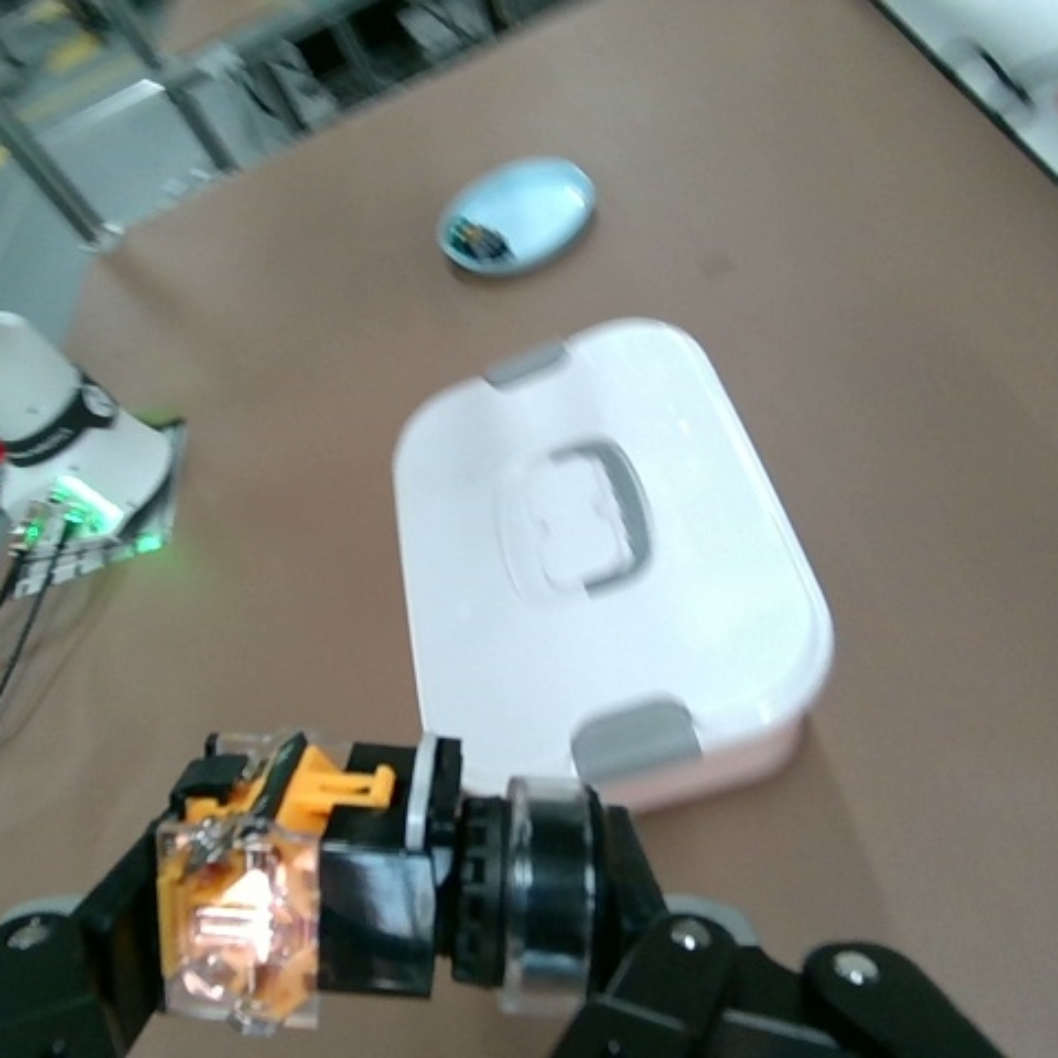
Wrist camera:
the white lidded box est. width:
0.237m.
foreground pick, the switch vs the white lidded box:
The switch.
true length of the white lidded box:
0.334m.
